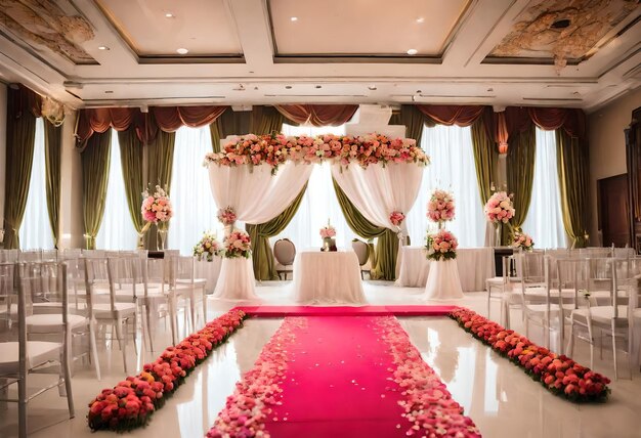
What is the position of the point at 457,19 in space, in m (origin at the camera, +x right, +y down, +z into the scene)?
(2.00, -2.91, 7.50)

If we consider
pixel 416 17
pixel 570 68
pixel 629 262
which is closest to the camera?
pixel 629 262

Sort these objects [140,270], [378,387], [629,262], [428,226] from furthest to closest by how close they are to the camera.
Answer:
[428,226], [140,270], [629,262], [378,387]

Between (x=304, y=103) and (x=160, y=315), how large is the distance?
609 centimetres

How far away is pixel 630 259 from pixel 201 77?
7580 mm

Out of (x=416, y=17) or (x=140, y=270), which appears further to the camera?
(x=416, y=17)

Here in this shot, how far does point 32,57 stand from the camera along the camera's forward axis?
806 centimetres

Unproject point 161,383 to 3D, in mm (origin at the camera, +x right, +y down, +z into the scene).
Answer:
(-1039, 1073, 3355)

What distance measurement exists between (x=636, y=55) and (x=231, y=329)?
771cm

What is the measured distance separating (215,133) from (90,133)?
104 inches

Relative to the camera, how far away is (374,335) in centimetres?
537

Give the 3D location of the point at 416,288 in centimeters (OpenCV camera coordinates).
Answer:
(184, 133, 988)

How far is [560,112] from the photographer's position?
11438 mm

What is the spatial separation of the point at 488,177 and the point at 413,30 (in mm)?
4617

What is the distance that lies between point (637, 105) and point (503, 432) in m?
9.19

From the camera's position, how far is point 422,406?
3.07 metres

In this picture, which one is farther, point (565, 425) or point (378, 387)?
point (378, 387)

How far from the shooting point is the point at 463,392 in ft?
11.5

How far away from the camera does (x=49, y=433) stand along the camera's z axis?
2836 mm

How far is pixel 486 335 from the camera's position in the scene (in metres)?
4.99

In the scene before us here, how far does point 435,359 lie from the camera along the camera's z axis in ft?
14.5

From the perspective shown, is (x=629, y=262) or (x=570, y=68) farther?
(x=570, y=68)

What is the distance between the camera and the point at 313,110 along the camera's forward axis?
36.5 ft
